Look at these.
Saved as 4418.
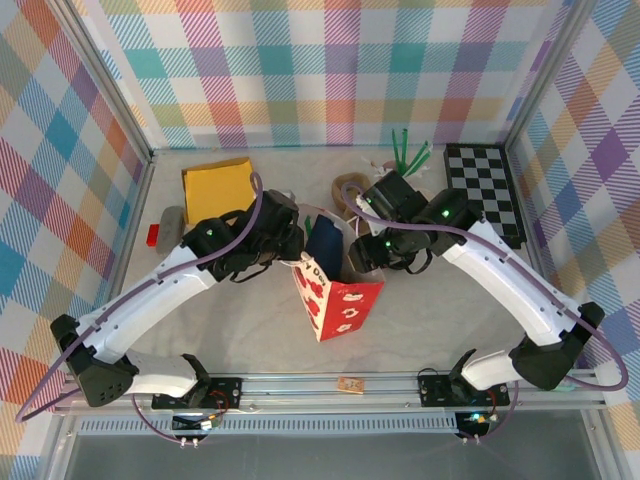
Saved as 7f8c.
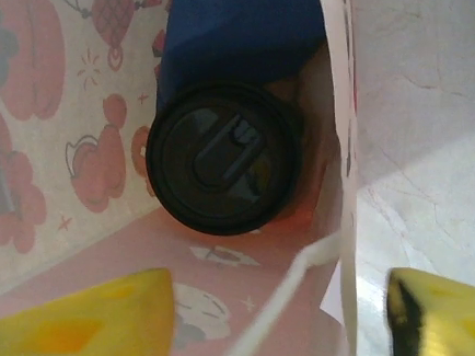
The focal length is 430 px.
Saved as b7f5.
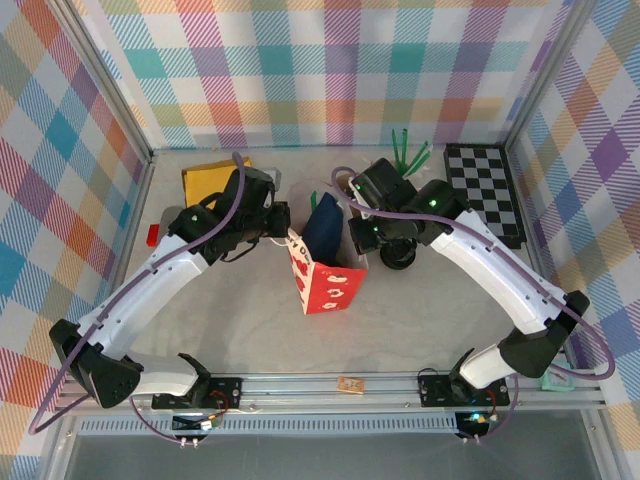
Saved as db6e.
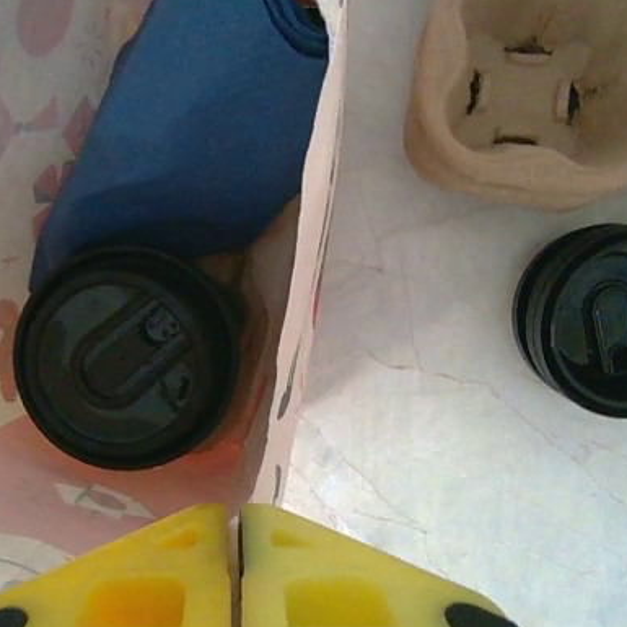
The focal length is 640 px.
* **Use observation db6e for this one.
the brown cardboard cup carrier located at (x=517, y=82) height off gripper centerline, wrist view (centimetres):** up by 3.0
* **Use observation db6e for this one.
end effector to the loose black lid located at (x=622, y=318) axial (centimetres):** 20.6
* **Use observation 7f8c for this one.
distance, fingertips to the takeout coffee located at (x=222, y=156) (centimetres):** 14.6
